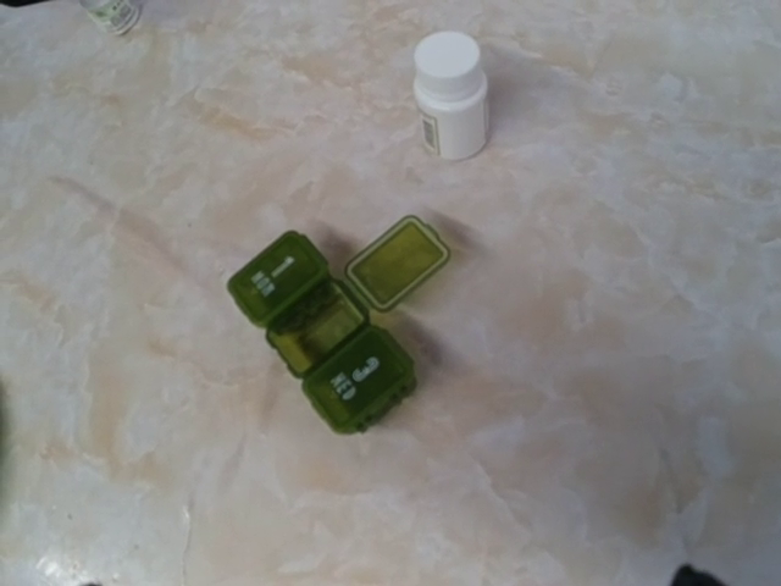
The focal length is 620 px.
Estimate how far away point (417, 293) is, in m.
0.279
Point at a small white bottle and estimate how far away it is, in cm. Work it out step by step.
Location: (452, 84)
Opposite edges: (415, 97), (486, 94)
Apparent size = sqrt((486 - 415)^2 + (97 - 94)^2) = 71 px
Actual size: about 3.2 cm
Depth = focal length * actual size / apparent size = 620 * 3.2 / 71 = 27.9 cm
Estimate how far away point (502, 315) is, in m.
0.268
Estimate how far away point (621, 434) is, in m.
0.240
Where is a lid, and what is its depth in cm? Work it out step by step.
Location: (408, 253)
Opposite edges: (359, 294), (435, 232)
Apparent size = sqrt((435 - 359)^2 + (294 - 232)^2) = 98 px
Actual size: about 4.2 cm
Depth = focal length * actual size / apparent size = 620 * 4.2 / 98 = 26.6 cm
